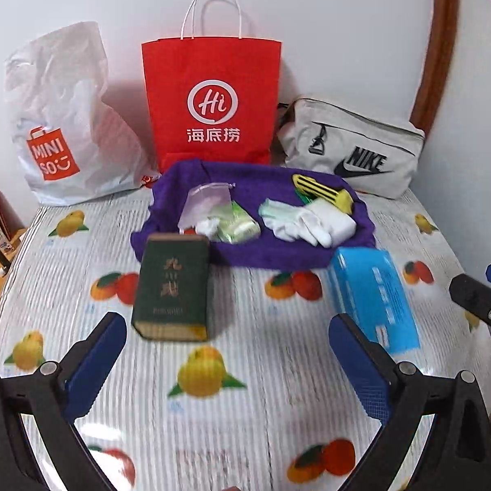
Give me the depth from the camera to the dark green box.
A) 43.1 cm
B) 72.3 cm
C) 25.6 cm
C
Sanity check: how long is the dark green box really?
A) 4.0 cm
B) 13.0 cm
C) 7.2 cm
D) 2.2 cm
B
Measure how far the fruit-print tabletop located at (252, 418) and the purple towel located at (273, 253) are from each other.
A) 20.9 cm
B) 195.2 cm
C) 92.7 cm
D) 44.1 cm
A
